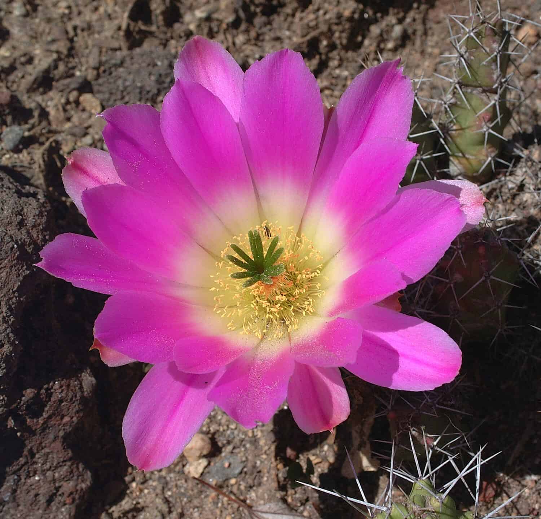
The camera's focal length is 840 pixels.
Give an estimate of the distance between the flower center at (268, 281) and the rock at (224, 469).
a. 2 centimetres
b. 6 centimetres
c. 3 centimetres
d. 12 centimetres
b
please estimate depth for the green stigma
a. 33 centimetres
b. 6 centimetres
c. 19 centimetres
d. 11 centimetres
c
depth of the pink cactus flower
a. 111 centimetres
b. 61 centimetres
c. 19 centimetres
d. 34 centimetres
c
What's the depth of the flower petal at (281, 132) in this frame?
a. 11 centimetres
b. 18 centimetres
b
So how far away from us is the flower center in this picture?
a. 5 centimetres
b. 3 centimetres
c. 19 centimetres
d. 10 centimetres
c
